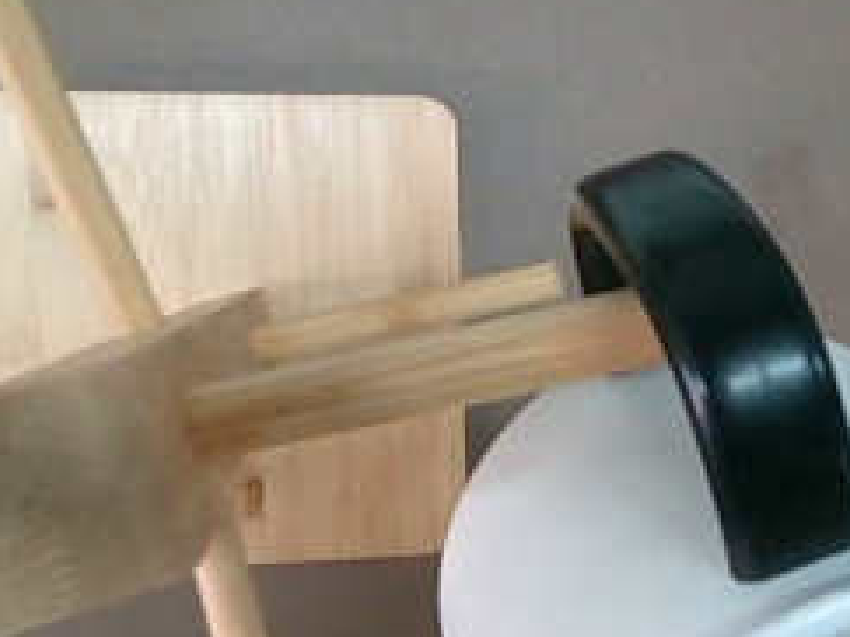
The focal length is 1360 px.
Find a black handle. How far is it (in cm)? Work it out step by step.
Position in the image: (662, 232)
Endpoints: (625, 165), (830, 551)
Span in the image = sqrt((830 - 625)**2 + (551 - 165)**2) = 437 px
Real span ~ 5.0 cm
Depth = focal length * real span / span in the image = 1360 * 5.0 / 437 = 15.6 cm
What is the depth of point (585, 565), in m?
0.165
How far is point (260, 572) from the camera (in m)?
0.485
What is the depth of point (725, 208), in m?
0.149
